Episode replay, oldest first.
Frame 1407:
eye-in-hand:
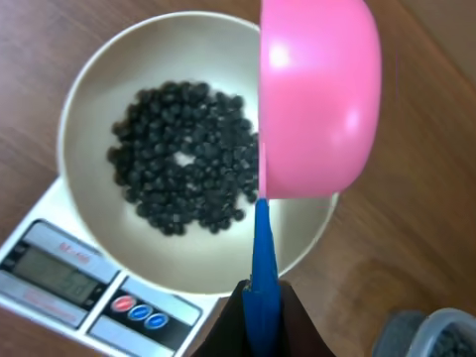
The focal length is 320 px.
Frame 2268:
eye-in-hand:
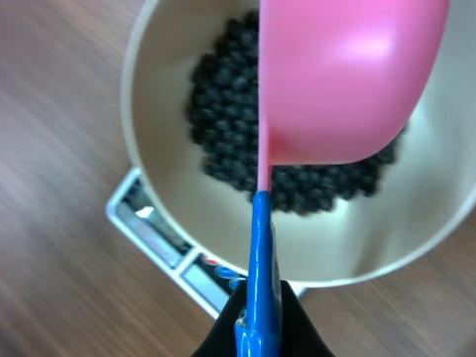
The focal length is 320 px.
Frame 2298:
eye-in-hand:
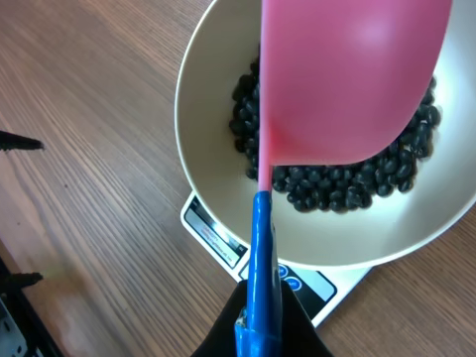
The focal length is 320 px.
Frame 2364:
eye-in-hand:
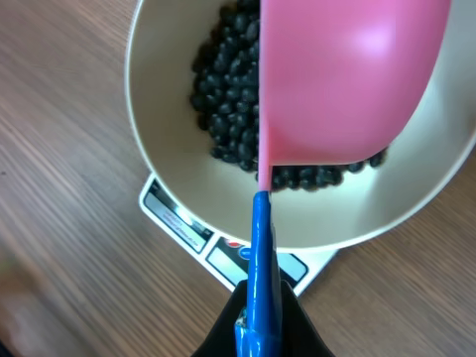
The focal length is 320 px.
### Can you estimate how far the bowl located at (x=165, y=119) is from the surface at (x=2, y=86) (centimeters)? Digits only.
27

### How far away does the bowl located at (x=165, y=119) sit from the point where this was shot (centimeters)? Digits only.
19

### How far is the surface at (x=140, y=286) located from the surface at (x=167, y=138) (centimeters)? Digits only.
18

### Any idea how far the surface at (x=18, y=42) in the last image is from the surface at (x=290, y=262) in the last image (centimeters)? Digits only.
35

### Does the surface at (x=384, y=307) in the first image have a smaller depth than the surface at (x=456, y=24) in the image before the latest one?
No

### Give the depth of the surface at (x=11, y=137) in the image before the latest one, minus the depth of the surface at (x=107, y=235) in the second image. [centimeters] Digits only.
-5

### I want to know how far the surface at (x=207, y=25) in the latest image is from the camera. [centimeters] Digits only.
20

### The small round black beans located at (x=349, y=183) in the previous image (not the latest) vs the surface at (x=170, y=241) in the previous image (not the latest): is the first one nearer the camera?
Yes

